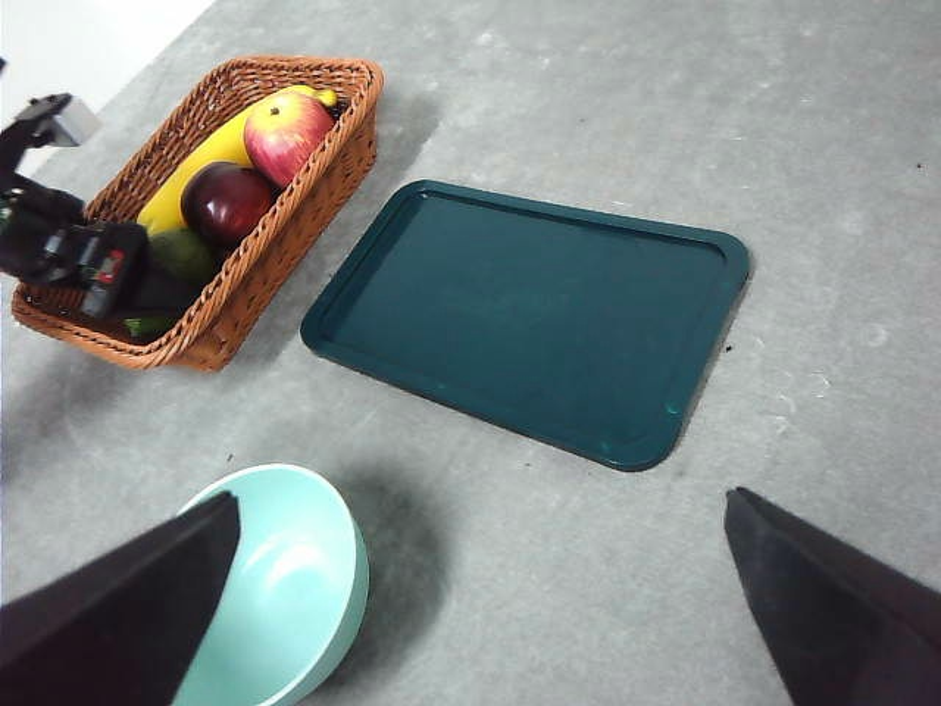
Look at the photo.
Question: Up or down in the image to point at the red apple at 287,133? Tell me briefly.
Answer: Up.

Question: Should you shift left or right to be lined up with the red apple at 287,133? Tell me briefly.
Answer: Left!

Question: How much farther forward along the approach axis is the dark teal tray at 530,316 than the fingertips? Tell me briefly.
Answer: 11.4 inches from the fingertips.

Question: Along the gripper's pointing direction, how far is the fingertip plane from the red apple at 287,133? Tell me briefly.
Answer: The red apple at 287,133: 15.8 inches.

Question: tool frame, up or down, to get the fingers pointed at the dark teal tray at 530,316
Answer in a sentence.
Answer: Shift down.

